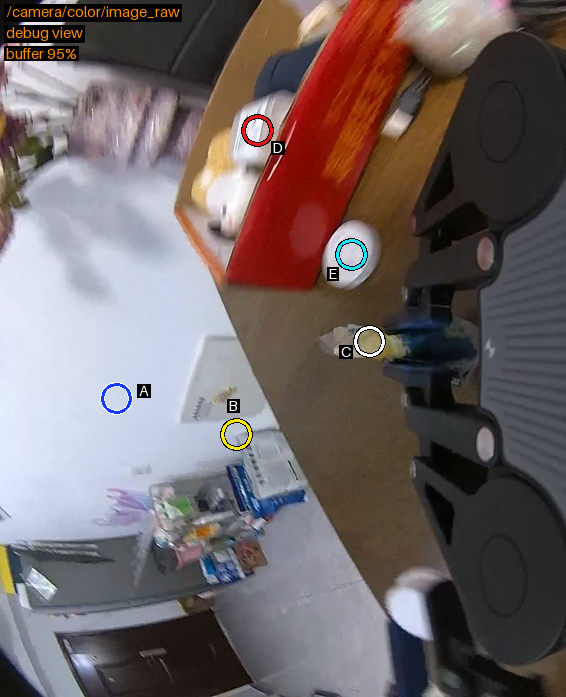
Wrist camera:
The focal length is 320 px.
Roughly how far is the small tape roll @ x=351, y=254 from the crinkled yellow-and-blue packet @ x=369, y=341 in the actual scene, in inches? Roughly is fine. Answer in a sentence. The straight-line distance between the small tape roll @ x=351, y=254 and the crinkled yellow-and-blue packet @ x=369, y=341 is 4 in.
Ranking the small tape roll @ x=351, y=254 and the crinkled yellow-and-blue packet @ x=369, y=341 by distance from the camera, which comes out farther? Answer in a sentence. Out of the small tape roll @ x=351, y=254 and the crinkled yellow-and-blue packet @ x=369, y=341, the one further from the camera is the small tape roll.
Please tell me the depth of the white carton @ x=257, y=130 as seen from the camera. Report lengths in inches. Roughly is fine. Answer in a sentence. The white carton @ x=257, y=130 appears at a camera distance of 9 in.
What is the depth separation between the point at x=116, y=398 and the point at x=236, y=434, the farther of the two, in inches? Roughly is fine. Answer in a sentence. From the camera, the point at x=236, y=434 is more distant than the point at x=116, y=398 by 19 in.
